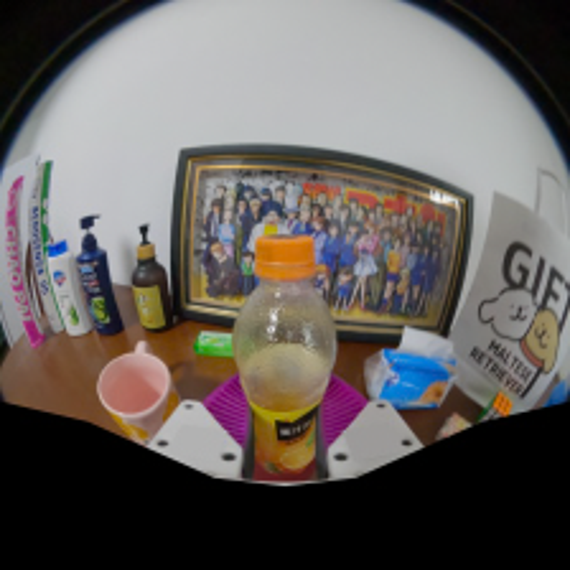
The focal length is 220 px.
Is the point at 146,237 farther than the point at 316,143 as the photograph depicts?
No

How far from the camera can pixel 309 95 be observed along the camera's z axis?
0.338 m

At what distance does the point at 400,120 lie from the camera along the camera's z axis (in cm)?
33.4

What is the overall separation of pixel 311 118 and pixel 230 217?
26.9cm

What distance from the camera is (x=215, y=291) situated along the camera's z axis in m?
0.431

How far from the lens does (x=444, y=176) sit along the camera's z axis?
367mm

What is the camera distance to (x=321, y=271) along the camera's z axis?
15.80 inches

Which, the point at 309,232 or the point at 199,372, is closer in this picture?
the point at 199,372

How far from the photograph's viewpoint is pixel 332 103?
1.117ft

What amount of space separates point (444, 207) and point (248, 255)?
0.419 m

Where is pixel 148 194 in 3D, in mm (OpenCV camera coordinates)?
(-347, -225, 448)

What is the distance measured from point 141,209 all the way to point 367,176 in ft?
1.764

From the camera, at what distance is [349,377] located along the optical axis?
339 millimetres

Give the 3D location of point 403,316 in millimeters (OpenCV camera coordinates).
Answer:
(246, 70, 419)

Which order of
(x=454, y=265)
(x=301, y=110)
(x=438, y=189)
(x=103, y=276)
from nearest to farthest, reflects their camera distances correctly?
1. (x=103, y=276)
2. (x=438, y=189)
3. (x=301, y=110)
4. (x=454, y=265)

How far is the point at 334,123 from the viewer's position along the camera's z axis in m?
0.360

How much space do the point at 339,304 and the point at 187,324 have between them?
0.314m

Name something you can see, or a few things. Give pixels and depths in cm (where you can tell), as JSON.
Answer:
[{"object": "tabletop", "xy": [52, 377]}, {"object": "pink cup", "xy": [133, 390], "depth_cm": 20.2}, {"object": "clear bottle", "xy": [286, 365]}]
